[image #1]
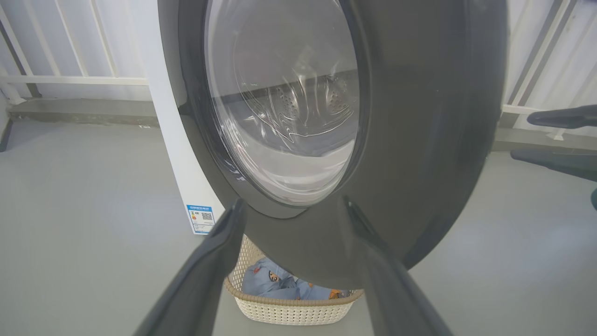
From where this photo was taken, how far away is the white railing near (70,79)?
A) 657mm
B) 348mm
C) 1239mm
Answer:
C
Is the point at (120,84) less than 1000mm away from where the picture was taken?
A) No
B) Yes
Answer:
A
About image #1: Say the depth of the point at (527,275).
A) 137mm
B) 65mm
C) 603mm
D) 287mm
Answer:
C
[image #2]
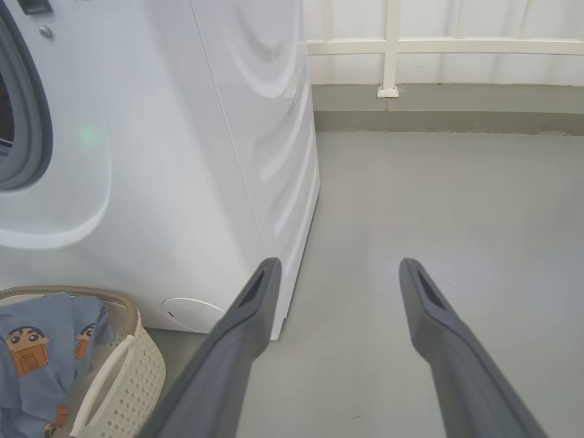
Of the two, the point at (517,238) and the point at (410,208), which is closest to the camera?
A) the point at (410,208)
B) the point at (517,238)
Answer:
B
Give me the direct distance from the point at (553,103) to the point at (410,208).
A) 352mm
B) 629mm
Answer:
B
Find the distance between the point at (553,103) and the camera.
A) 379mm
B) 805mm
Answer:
B
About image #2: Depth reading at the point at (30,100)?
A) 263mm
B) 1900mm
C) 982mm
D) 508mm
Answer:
A
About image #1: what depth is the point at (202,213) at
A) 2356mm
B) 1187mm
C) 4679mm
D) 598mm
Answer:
D
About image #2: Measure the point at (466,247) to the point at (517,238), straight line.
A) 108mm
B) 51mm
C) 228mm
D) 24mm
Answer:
A
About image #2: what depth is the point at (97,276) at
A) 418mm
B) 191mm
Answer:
A
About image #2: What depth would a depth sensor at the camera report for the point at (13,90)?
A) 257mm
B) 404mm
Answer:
A
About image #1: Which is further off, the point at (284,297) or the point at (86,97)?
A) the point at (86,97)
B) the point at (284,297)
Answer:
A
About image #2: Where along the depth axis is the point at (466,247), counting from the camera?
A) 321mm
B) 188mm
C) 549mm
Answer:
C
